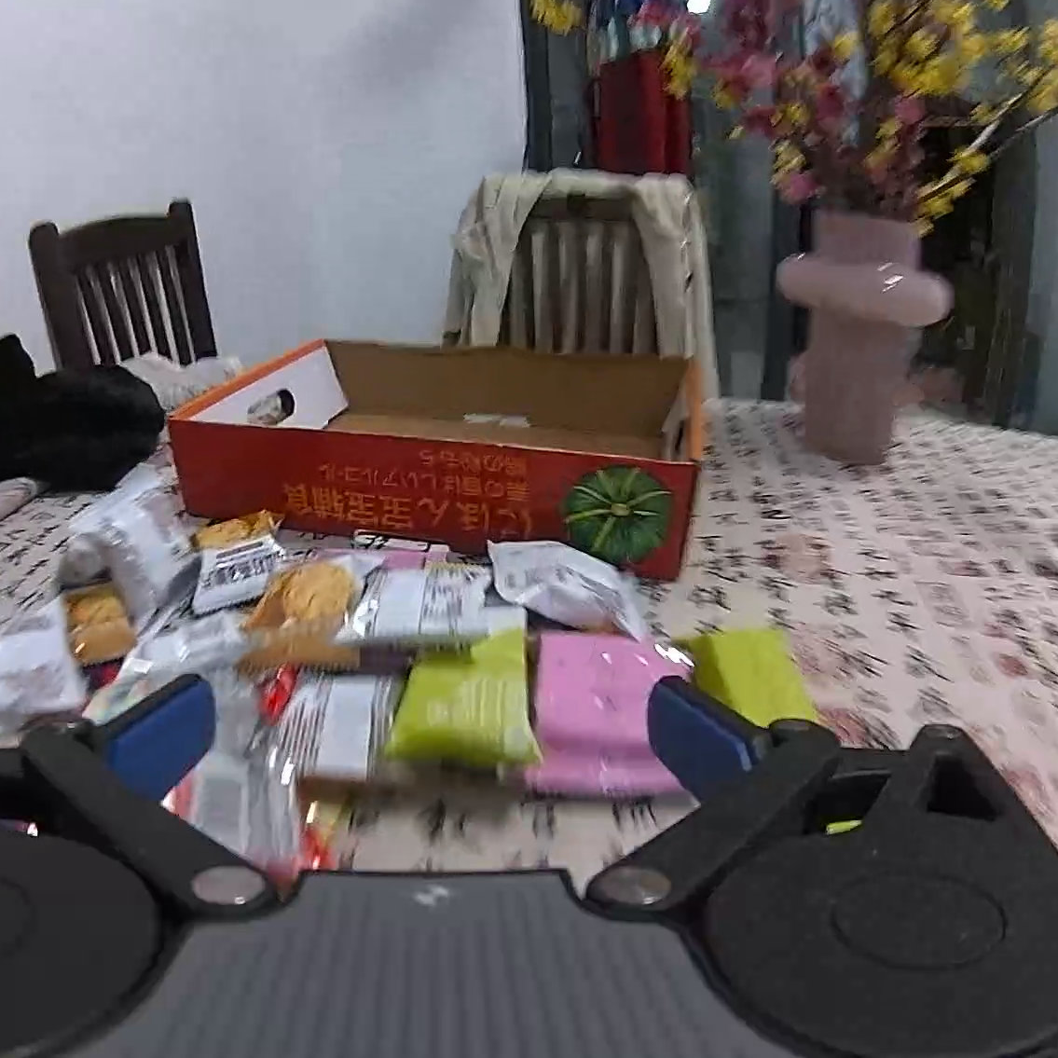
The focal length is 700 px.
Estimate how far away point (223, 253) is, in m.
1.376
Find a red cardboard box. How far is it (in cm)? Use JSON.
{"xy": [460, 446], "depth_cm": 36.2}
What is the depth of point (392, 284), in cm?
187.9
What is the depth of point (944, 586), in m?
0.329
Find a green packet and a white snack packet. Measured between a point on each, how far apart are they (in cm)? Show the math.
Green packet: pixel (466, 702), depth: about 24.2 cm
White snack packet: pixel (554, 580), depth: about 31.5 cm
Offset in the image plane: about 5.7 cm
Depth offset = 31.5 - 24.2 = 7.3 cm
Straight-line distance = sqrt(offset in the image plane^2 + depth offset^2) = sqrt(5.7^2 + 7.3^2) = 9.3 cm
